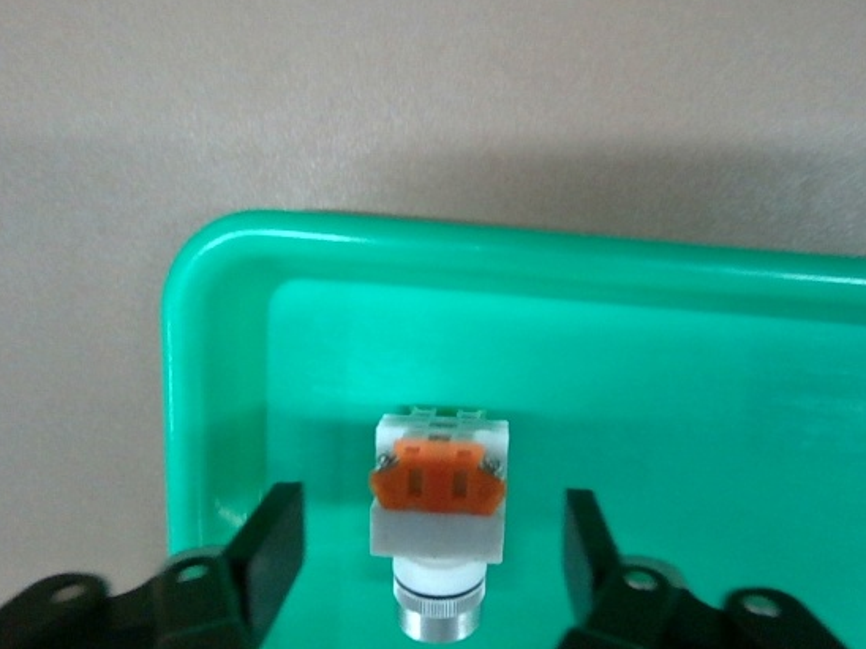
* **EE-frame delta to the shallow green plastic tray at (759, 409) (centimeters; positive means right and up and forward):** (9.7, 2.9, 2.1)
